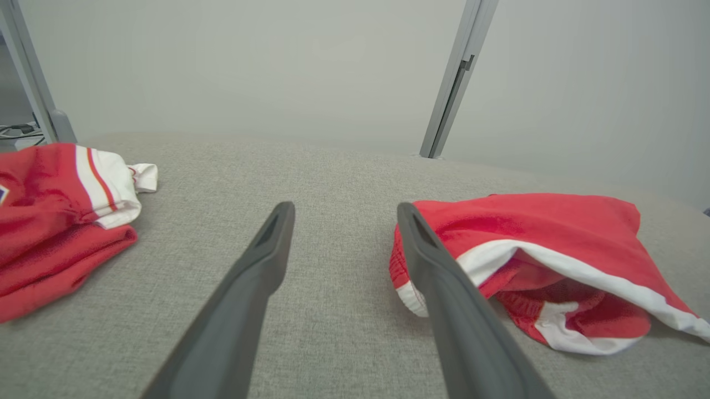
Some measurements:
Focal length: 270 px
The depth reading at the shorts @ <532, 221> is 18.6 cm.
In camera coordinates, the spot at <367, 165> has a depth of 38.0 cm.
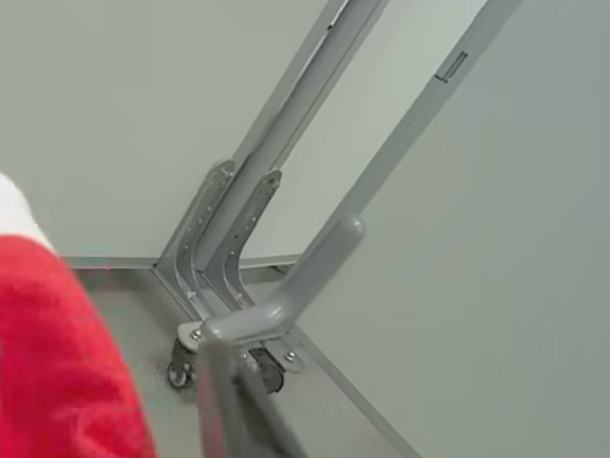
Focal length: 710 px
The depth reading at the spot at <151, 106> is 72.3 cm.
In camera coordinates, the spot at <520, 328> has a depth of 64.1 cm.
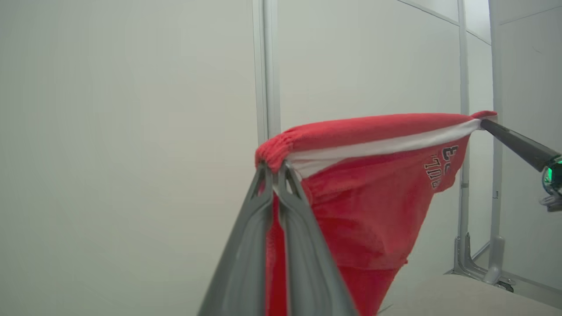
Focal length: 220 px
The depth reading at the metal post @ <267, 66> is 54.7 cm.
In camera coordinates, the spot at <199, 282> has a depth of 48.6 cm.
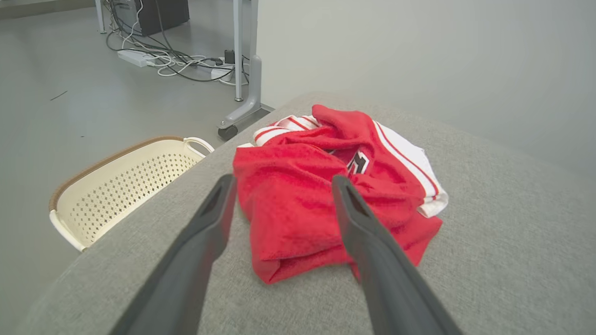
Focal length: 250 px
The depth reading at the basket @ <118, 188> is 58.2 cm.
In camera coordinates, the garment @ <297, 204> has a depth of 16.1 cm.
